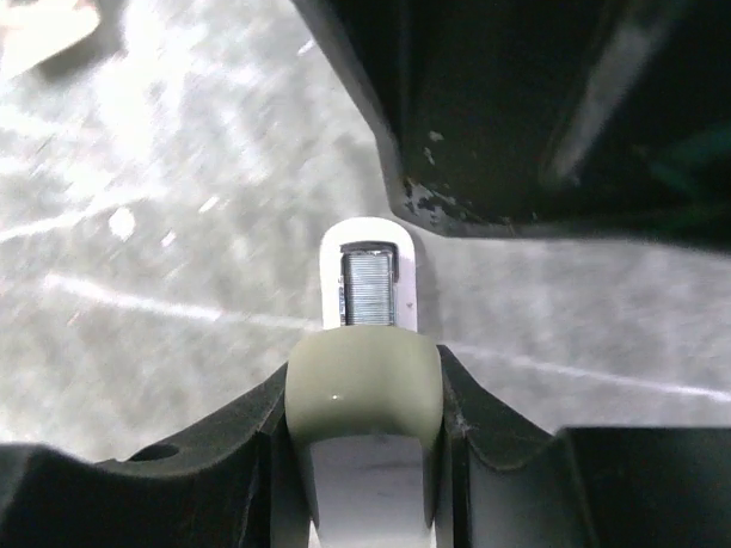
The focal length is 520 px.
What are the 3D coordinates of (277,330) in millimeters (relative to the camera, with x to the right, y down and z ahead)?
(-31, 20, 185)

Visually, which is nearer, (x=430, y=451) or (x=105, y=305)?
(x=430, y=451)

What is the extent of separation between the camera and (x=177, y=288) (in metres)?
0.181

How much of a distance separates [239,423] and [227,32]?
5.03 inches

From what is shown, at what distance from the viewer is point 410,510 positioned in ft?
0.333

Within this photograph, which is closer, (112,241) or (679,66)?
(679,66)

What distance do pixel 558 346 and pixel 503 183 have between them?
0.139m

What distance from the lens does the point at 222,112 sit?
167mm

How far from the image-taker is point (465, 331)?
7.31 inches

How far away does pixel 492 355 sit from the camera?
188 millimetres

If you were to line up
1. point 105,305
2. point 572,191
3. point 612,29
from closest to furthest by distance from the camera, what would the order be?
1. point 612,29
2. point 572,191
3. point 105,305

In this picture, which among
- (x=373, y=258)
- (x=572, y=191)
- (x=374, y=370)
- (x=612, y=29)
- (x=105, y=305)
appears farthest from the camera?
(x=105, y=305)

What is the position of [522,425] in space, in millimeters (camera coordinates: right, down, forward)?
(23, 22, 75)

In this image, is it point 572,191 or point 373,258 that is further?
point 373,258

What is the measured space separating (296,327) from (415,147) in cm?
12.8

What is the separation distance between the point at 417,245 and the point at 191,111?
8.4 centimetres

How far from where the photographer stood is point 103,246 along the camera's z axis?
0.584 feet

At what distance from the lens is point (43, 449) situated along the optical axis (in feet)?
0.126

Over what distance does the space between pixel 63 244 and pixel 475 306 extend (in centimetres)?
14.1

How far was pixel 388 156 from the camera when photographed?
0.071m

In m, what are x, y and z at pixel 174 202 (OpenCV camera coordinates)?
(-0.062, -0.023, 0.174)

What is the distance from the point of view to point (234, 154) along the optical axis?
171 millimetres

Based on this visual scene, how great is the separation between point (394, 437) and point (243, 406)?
0.087 ft
